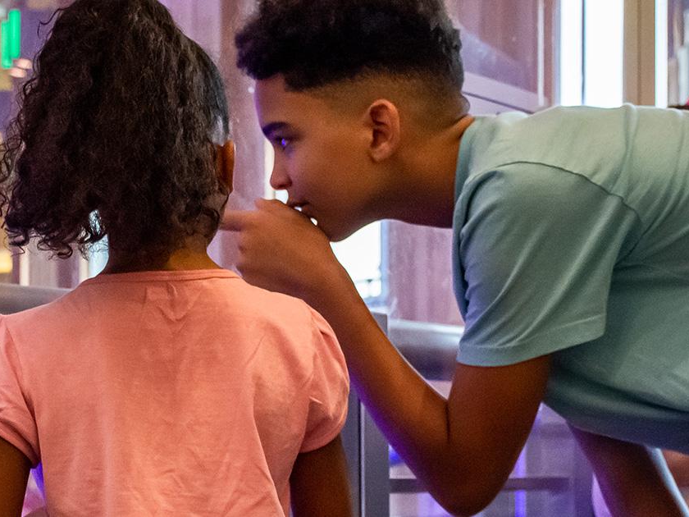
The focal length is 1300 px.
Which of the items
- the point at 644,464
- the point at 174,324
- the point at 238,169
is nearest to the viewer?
the point at 174,324

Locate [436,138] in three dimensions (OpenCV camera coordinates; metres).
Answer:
(0.08, -0.10, 1.09)

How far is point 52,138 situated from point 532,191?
349mm

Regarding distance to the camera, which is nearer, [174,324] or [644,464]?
[174,324]

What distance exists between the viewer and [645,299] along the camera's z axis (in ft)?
3.40

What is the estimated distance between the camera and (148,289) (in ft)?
3.05

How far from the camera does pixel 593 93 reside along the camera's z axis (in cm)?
256

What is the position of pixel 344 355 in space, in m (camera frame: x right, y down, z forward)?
(0.00, 0.08, 1.04)

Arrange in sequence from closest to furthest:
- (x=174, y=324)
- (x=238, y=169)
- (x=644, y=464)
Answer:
1. (x=174, y=324)
2. (x=644, y=464)
3. (x=238, y=169)

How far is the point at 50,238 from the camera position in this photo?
34.9 inches

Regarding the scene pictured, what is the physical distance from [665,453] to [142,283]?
1.29 metres

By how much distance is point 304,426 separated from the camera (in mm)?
946

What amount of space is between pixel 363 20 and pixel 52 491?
0.47 meters

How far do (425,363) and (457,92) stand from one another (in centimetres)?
70

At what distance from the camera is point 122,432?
2.91 feet

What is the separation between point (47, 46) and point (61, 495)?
32 cm

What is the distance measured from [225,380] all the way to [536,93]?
1.63 m

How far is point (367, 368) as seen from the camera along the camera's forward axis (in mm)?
1024

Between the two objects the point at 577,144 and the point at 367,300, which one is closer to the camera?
the point at 577,144

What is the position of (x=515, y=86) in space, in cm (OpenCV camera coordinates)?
(31, -31, 239)

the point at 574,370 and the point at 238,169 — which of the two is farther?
the point at 238,169

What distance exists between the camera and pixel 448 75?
1.13 m

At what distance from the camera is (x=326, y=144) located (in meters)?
1.06
